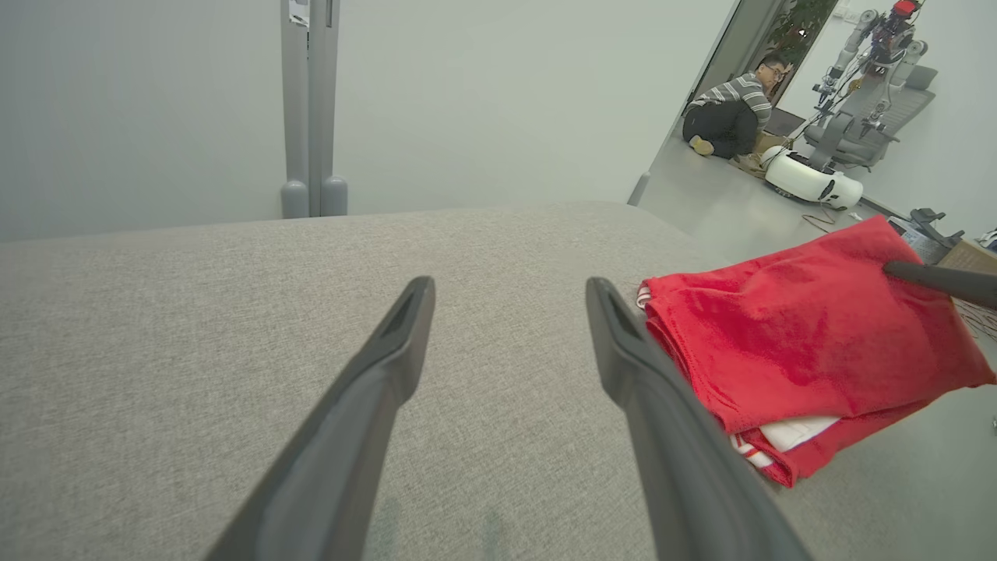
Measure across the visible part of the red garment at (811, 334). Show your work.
Physical span ≈ 14.8 cm
Endpoints: (771, 255), (864, 437)
Span in pixels = √((864 - 771)² + (437 - 255)²) = 204 px
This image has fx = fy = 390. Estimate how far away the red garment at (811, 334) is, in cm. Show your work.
Distance = focal length · physical span / span in pixels = 390 · 14.8 / 204 = 28.3 cm
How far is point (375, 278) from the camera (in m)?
0.270
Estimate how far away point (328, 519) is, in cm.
5.6
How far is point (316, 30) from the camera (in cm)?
47.5
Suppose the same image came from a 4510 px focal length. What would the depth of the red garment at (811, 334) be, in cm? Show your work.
Distance = focal length · physical span / span in pixels = 4510 · 14.8 / 204 = 327.2 cm
